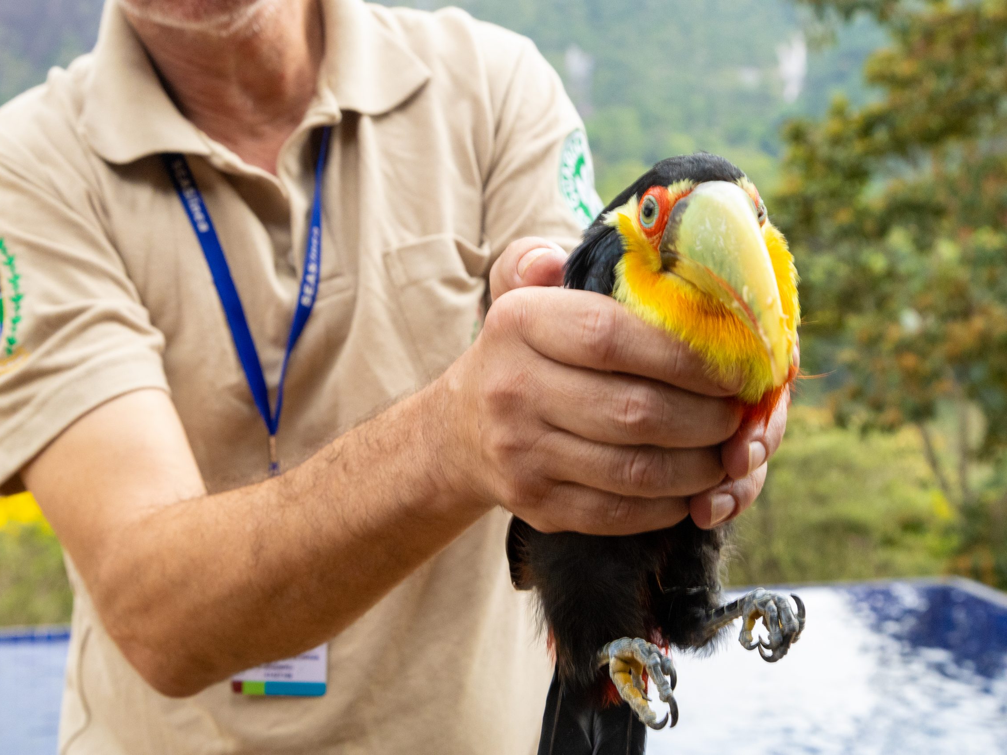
**Estimate, in the real 3D scene, the distance from the blue lanyard at (230, 286) to the id badge at (287, 677). (Unit: cm)**
The distance is about 25.6 centimetres.

**I need to know if the id badge is closer than 200 centimetres to the camera.**
Yes

**Say which is nearer to the lens: the blue lanyard or pixel (557, 572).**
It looks like pixel (557, 572) is nearer.

